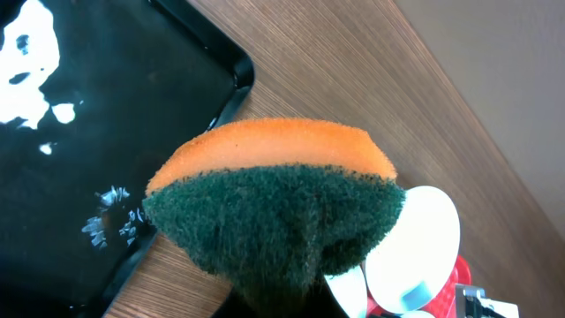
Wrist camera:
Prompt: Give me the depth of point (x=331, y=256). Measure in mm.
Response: 72 millimeters

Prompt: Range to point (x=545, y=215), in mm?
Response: 669 millimeters

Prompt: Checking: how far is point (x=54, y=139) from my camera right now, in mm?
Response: 229 millimeters

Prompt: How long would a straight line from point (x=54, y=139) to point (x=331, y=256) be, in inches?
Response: 10.0 inches

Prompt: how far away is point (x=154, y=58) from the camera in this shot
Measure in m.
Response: 0.263 meters

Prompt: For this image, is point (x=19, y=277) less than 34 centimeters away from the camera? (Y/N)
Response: Y

